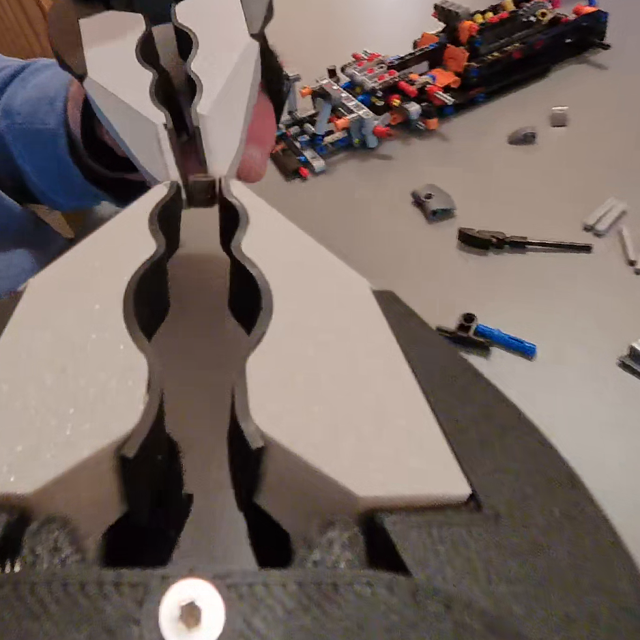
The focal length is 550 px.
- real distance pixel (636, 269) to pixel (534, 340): 5.9 centimetres
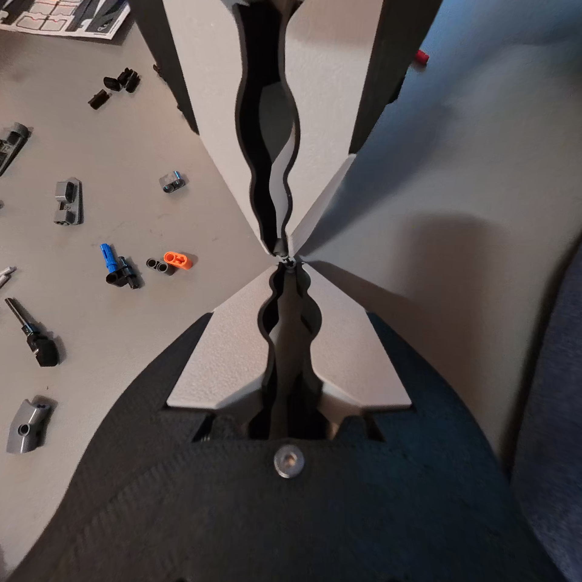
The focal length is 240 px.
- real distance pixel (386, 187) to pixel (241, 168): 10.5 centimetres
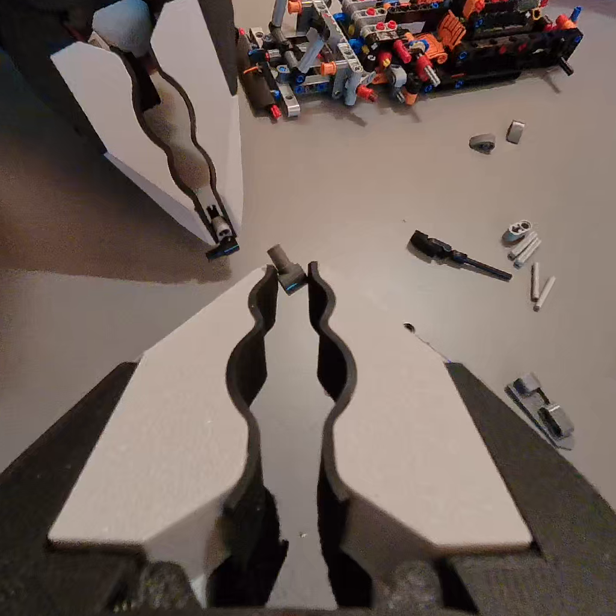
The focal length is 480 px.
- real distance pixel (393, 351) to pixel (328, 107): 26.6 centimetres
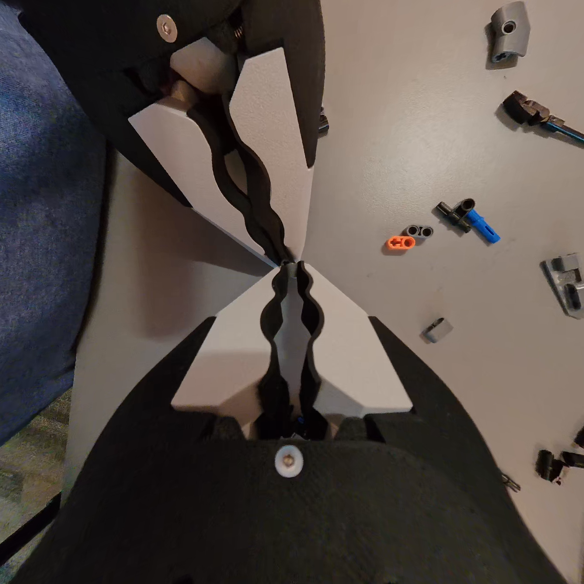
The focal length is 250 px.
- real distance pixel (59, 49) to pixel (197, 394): 11.9 centimetres
